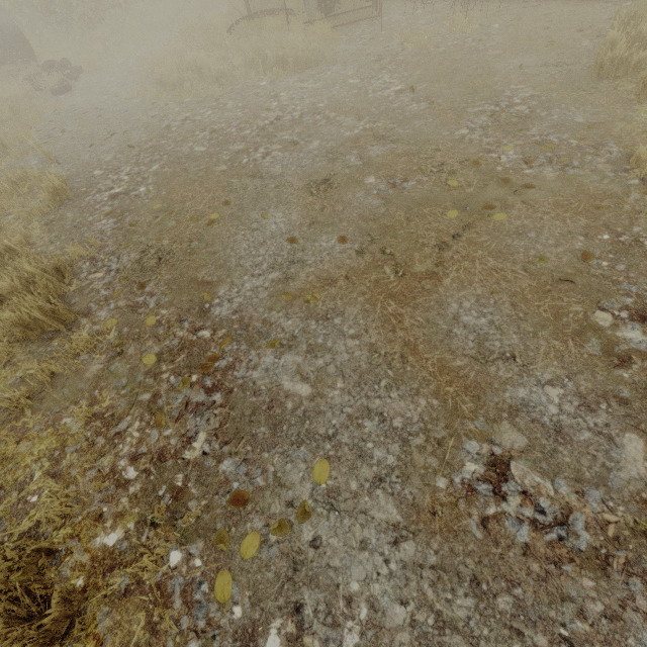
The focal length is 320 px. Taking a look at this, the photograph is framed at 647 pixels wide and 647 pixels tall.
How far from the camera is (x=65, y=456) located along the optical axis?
247 cm

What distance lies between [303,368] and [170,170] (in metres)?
4.52

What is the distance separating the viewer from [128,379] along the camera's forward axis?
281 cm

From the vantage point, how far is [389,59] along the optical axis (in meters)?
6.64

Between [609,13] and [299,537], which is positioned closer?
[299,537]

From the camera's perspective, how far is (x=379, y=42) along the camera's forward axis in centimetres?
742

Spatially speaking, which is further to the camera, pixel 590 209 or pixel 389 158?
pixel 389 158

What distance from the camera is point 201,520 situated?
204 centimetres

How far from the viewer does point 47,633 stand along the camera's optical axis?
171cm

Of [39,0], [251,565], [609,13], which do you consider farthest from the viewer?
[39,0]

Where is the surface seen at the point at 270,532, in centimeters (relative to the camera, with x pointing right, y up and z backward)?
(-31, -124, -192)

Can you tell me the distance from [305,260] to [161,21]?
17816 millimetres

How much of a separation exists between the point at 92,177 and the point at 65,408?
4691mm

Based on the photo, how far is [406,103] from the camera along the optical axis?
521 centimetres

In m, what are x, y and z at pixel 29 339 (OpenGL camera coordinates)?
(-3.04, -0.16, -3.34)

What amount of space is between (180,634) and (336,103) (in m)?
6.89

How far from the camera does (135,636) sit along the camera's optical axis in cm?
169

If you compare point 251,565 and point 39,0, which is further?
point 39,0

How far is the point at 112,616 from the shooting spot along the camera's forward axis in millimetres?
1817

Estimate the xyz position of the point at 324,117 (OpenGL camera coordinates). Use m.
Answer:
(0.01, 3.46, -5.43)

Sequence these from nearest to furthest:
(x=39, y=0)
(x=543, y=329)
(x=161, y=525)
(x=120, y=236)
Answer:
(x=161, y=525) → (x=543, y=329) → (x=120, y=236) → (x=39, y=0)

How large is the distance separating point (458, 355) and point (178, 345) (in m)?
2.39

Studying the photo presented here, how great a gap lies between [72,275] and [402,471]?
13.8 feet
